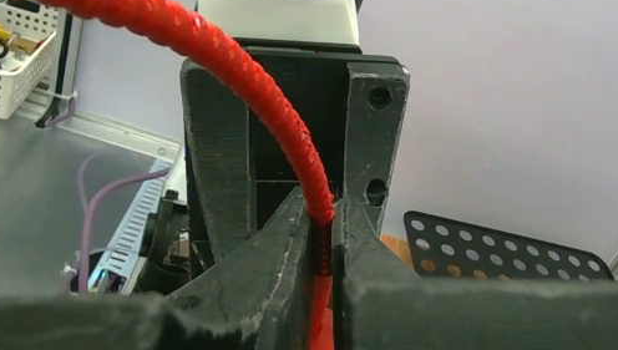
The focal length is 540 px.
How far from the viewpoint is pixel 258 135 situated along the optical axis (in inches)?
7.39

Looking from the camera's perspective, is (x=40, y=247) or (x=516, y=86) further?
(x=516, y=86)

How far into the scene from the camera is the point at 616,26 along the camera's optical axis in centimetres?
74.1

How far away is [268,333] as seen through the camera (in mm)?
65

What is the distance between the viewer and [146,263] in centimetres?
60.3

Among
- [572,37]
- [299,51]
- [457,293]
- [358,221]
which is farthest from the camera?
[572,37]

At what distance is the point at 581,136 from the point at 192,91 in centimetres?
82.8

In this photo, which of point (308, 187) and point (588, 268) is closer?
point (308, 187)

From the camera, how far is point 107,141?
84.5 centimetres

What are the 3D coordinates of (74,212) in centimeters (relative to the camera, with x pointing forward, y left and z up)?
(70.8, 29.8, -4.6)

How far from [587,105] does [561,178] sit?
0.459 ft

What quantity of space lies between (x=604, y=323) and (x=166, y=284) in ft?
1.97

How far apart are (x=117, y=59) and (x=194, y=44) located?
0.80m

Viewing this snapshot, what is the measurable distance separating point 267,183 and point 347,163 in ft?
0.11

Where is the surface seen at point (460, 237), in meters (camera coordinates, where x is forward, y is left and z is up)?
(0.855, -0.245, -0.100)

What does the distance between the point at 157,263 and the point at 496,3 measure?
0.57m

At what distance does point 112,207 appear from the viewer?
0.73m

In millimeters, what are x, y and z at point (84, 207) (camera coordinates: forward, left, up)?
(718, 290, -41)

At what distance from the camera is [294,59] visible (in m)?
0.18

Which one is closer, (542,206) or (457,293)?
(457,293)

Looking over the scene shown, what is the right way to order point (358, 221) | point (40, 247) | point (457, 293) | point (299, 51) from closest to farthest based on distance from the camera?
point (457, 293) < point (358, 221) < point (299, 51) < point (40, 247)

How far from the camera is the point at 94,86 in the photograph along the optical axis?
0.85 meters

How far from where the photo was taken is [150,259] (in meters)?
0.55
